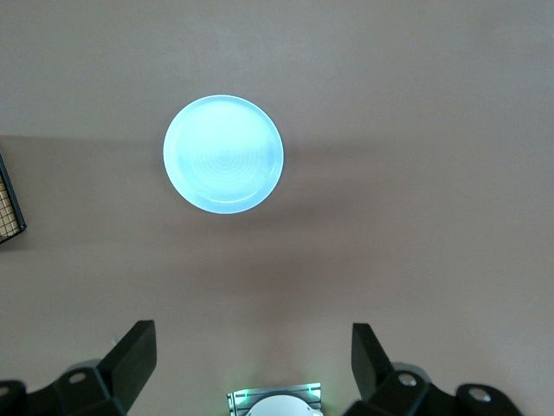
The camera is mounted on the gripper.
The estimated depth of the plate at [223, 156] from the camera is 21 inches.
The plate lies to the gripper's left.
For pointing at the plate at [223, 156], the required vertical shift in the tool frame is up.
